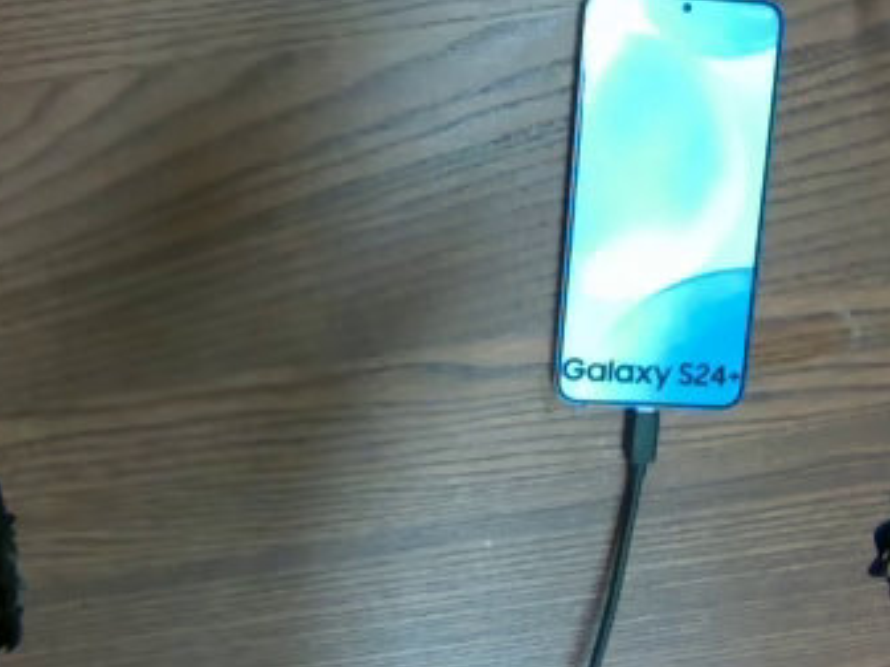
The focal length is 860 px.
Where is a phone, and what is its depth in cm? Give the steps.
Position in the image: (671, 194)
Endpoints: (570, 192), (760, 208)
Size in the image = sqrt((760 - 570)^2 + (208 - 192)^2) = 191 px
True size ≈ 7.4 cm
Depth = focal length * true size / size in the image = 860 * 7.4 / 191 = 33.3 cm
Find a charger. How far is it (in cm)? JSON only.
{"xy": [631, 498], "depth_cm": 34.6}
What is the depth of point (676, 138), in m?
0.323
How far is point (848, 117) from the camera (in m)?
0.335
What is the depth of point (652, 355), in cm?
33.3
